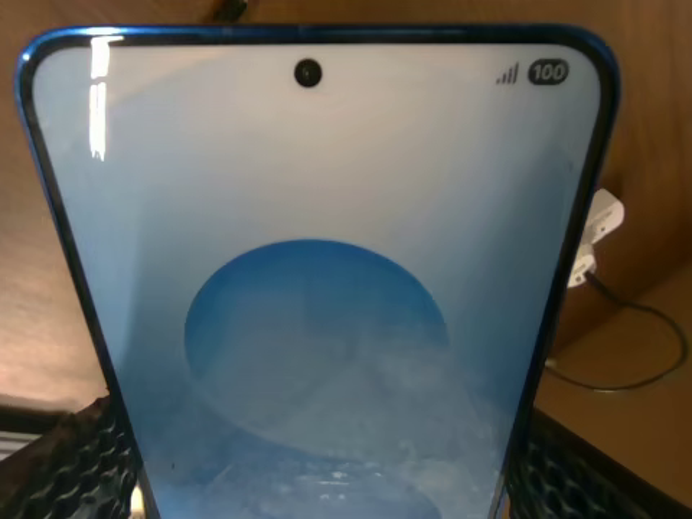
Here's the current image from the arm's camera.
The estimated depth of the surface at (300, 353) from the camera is 7.6 centimetres.
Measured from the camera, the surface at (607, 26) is 37.4 centimetres away.
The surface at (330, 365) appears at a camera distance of 7.7 centimetres.
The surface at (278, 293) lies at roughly 7.1 centimetres from the camera.
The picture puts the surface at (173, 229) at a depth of 6.6 centimetres.
